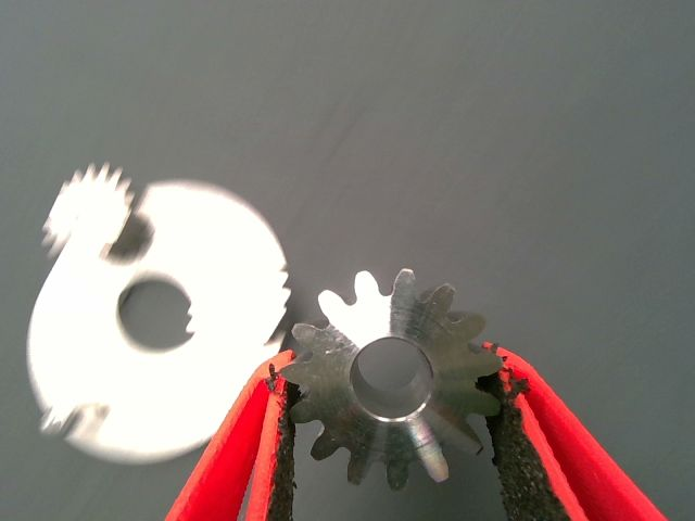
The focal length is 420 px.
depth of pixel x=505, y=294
222 millimeters
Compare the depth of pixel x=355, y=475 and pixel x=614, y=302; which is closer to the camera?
pixel x=355, y=475
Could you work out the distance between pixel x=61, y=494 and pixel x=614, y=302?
307 millimeters
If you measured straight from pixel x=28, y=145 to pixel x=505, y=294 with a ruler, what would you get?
295 millimeters
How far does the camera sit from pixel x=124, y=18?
271 millimeters
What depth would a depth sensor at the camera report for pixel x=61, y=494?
217 millimeters
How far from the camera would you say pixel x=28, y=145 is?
253 millimeters
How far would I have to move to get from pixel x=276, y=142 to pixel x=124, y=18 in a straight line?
138 millimeters
